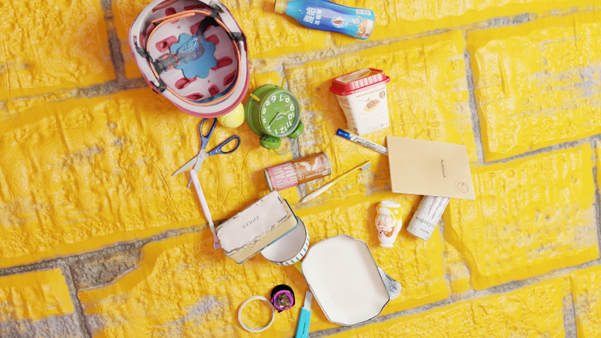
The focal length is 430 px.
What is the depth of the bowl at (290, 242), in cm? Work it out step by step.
Edges: (266, 259), (304, 223)
Real size parallel to the image plane ≈ 11.7 cm
Size in pixels = sqrt((304 - 266)^2 + (259 - 223)^2) = 52 px
Depth = focal length * real size / size in pixels = 430 * 11.7 / 52 = 96.8 cm
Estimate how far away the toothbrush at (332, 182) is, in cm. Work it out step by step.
Edges: (300, 202), (370, 162)
Real size parallel to the image plane ≈ 19.0 cm
Size in pixels = sqrt((370 - 300)^2 + (202 - 162)^2) = 81 px
Depth = focal length * real size / size in pixels = 430 * 19.0 / 81 = 100.9 cm
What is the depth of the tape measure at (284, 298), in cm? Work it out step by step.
Edges: (280, 284), (280, 311)
Real size parallel to the image plane ≈ 6.4 cm
Size in pixels = 311 - 284 = 27 px
Depth = focal length * real size / size in pixels = 430 * 6.4 / 27 = 101.9 cm
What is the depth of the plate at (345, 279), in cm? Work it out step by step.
Edges: (325, 238), (364, 322)
Real size parallel to the image plane ≈ 21.3 cm
Size in pixels = sqrt((364 - 325)^2 + (322 - 238)^2) = 93 px
Depth = focal length * real size / size in pixels = 430 * 21.3 / 93 = 98.5 cm
